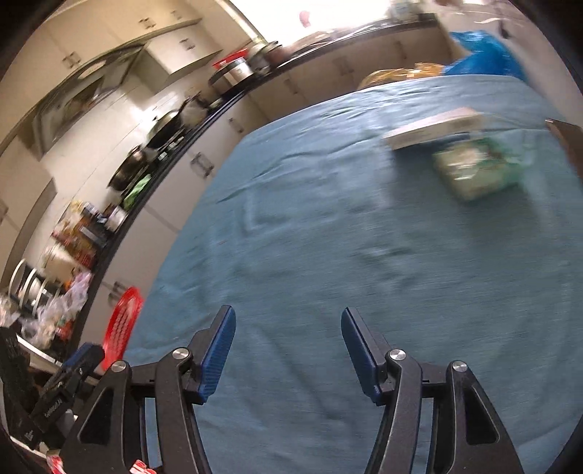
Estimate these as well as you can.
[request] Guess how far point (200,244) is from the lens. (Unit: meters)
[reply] 0.320 m
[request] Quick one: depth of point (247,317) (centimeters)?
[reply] 19.2 cm
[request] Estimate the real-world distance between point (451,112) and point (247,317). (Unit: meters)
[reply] 0.293 m
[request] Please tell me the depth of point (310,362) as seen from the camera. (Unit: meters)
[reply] 0.139 m
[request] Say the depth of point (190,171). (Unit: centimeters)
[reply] 103.7 cm
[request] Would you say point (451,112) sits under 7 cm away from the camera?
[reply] no
